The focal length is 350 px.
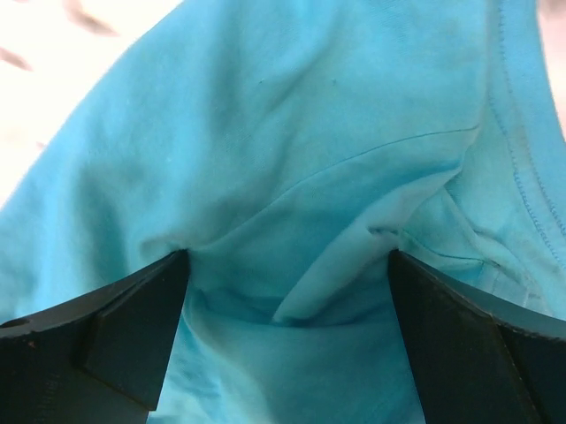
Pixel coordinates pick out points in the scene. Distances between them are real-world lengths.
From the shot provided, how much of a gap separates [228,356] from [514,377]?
0.109 m

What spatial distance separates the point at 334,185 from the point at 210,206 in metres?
0.047

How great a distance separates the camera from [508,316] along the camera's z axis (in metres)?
0.077

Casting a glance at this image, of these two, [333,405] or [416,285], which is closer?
[416,285]

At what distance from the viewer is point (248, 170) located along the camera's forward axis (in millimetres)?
128

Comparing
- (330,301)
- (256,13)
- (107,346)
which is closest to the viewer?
(107,346)

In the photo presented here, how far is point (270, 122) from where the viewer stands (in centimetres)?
12.6

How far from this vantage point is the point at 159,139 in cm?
12.7

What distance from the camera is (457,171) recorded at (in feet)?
0.416

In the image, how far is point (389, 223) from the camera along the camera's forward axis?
13.2cm

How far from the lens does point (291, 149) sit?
0.128 meters

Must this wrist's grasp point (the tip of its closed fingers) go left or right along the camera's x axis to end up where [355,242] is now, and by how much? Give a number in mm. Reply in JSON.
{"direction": "right", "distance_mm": 26}

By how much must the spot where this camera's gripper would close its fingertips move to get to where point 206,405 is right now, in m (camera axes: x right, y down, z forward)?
(-0.036, 0.066, 0.004)

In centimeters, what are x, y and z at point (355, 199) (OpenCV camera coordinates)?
(2.5, -0.7, 13.2)

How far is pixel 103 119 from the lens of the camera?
126mm

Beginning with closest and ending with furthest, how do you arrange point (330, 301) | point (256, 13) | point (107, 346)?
point (107, 346)
point (256, 13)
point (330, 301)

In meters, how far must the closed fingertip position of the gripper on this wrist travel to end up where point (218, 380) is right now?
0.060

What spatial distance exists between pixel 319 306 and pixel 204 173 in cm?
6.9

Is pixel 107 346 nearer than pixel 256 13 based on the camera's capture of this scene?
Yes

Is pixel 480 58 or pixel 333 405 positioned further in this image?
pixel 333 405

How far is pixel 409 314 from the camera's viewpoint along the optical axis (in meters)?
0.123

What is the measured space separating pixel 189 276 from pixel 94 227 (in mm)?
42

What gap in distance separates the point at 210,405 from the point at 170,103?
12.8 centimetres

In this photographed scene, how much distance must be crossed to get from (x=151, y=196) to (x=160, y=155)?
16 millimetres

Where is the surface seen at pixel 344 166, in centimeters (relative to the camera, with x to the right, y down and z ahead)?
(2.0, -1.9, 12.7)

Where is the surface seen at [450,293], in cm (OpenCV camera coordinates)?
(4.4, 2.1, 9.4)

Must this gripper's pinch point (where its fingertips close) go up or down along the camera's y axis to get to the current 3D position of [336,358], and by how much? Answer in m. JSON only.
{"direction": "down", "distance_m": 0.041}
